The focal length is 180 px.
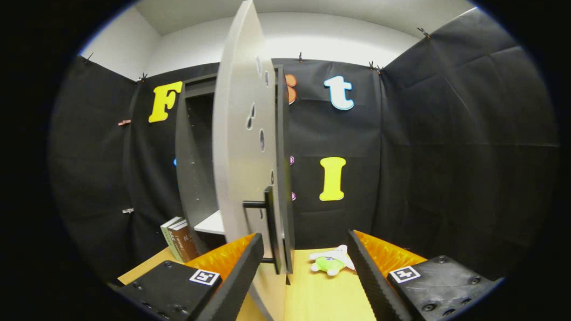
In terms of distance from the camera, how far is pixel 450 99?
1.582 feet

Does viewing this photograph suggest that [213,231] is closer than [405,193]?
Yes

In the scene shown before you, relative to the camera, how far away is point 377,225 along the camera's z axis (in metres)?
1.101

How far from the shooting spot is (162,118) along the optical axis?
3.108 ft

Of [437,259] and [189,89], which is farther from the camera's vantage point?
[189,89]

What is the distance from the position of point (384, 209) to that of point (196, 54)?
1900mm

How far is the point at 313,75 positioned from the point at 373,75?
18.82 inches

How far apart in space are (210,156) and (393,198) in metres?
1.112

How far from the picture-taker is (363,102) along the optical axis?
3.542 feet

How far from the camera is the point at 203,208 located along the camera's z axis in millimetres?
672

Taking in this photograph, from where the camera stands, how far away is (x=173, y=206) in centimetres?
96.5

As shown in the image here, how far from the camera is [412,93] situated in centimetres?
74.8

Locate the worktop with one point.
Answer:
[313, 299]

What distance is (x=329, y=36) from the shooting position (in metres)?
1.033

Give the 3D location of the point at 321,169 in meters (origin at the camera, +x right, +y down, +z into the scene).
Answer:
(0.221, 0.064, 1.086)

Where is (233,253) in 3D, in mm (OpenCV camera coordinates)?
(-42, 79, 113)

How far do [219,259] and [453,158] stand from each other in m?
0.885

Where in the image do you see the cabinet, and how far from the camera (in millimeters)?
[194,164], 639 millimeters

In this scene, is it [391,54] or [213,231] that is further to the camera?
[391,54]
